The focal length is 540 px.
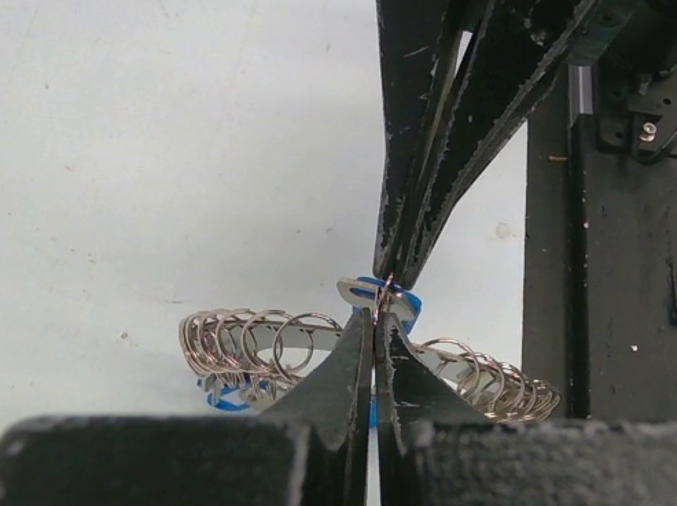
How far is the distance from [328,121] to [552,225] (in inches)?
7.23

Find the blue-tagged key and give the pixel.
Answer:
(407, 300)

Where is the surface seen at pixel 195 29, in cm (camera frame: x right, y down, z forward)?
(-11.5, -18.1, 44.5)

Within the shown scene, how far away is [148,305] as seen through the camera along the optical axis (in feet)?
1.146

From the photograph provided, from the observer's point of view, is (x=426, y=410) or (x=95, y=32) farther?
(x=95, y=32)

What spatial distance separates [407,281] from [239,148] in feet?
0.915

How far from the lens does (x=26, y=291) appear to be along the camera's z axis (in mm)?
353

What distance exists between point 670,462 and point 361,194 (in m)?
0.355

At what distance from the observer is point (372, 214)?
375 millimetres

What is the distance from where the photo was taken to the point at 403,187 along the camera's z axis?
0.131m

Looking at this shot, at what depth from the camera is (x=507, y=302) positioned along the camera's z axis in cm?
35.1

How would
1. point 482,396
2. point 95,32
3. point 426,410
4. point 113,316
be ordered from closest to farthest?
1. point 426,410
2. point 482,396
3. point 113,316
4. point 95,32

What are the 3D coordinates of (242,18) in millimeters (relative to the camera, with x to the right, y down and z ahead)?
(-79, -193, 450)

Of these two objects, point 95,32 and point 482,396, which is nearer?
point 482,396

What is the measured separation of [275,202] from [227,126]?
0.074 metres

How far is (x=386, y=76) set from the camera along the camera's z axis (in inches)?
4.61

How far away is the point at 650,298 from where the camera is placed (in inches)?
13.64

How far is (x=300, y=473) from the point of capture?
3.6cm
